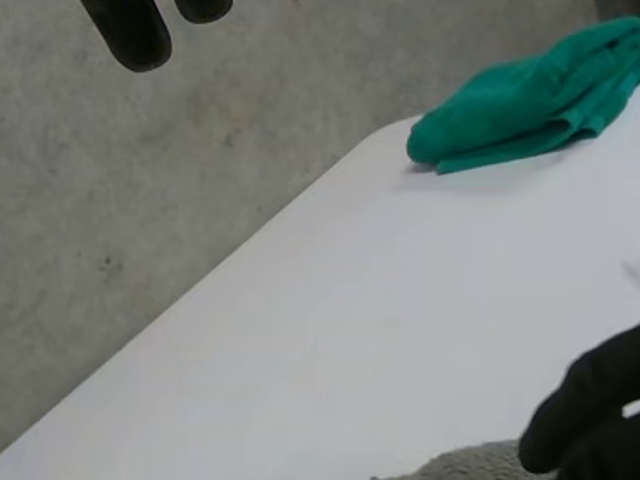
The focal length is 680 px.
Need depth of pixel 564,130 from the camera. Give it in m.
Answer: 0.54 meters
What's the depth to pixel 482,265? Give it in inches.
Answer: 18 inches
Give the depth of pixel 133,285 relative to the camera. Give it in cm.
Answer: 72 centimeters
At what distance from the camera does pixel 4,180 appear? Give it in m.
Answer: 0.64 meters
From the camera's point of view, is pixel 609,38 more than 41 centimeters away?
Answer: yes
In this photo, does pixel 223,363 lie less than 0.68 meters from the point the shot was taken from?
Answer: yes
